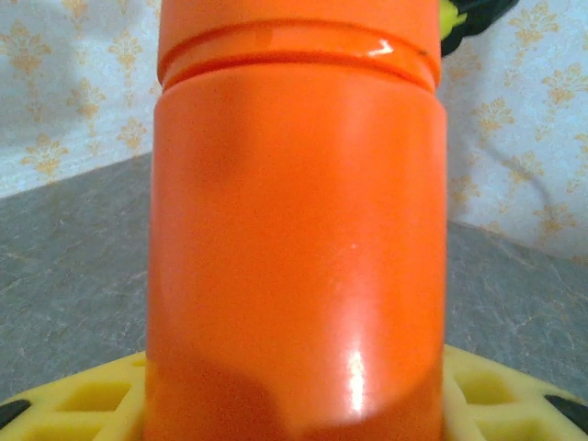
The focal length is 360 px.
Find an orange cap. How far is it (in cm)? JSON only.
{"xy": [207, 34], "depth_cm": 5.4}
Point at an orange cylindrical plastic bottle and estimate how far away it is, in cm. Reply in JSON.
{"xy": [295, 325], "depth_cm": 5.0}
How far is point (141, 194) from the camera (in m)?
0.487
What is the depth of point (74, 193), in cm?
46.1
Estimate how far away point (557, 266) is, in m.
0.500
